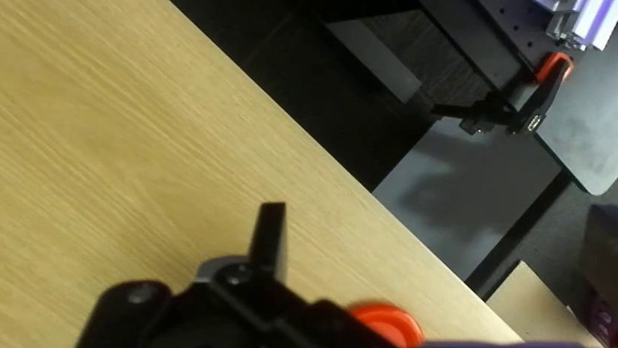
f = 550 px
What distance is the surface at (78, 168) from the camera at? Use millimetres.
533 millimetres
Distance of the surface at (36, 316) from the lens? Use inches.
21.7 inches
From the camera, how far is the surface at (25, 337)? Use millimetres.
552 millimetres
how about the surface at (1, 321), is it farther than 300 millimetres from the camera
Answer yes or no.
yes
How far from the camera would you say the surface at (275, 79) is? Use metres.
1.308 metres
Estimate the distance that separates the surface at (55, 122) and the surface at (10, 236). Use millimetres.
116 millimetres
